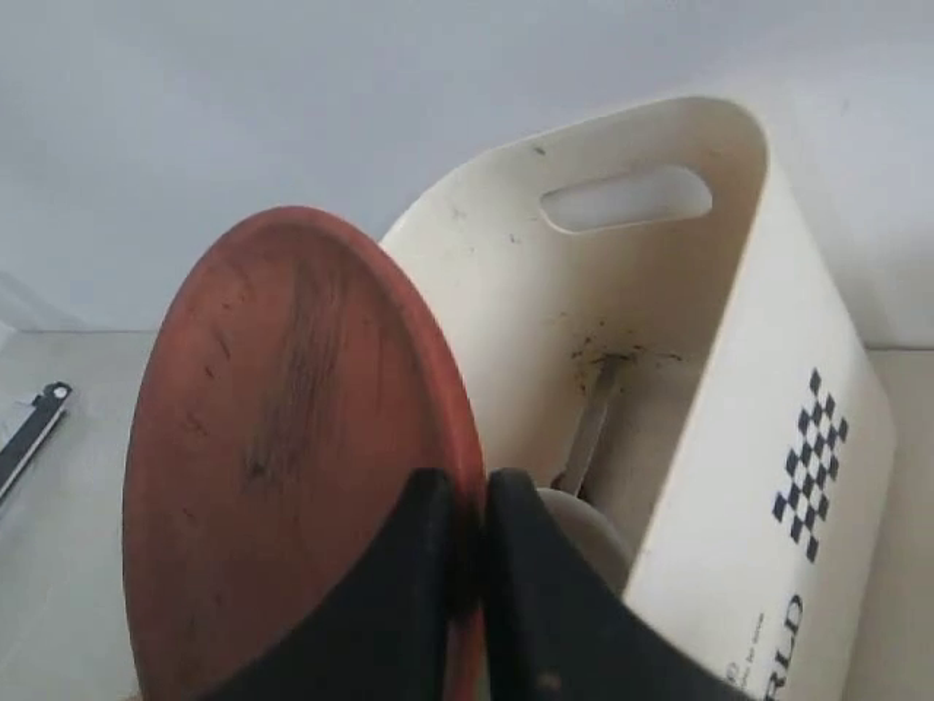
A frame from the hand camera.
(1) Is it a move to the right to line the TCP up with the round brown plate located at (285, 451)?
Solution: No
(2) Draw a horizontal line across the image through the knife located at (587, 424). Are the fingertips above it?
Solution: No
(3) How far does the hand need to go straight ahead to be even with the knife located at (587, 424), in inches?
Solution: About 8.7 inches
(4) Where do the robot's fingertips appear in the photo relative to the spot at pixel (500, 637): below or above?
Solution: Above
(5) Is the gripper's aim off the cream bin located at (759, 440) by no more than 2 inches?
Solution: No
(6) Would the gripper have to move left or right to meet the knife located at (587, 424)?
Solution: Right
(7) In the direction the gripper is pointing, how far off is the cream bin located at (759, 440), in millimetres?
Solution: About 59 millimetres
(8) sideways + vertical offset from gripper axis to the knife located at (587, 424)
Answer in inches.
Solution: 2.5 inches right; 4.0 inches down
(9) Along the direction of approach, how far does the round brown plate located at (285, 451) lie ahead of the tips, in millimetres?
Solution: About 37 millimetres
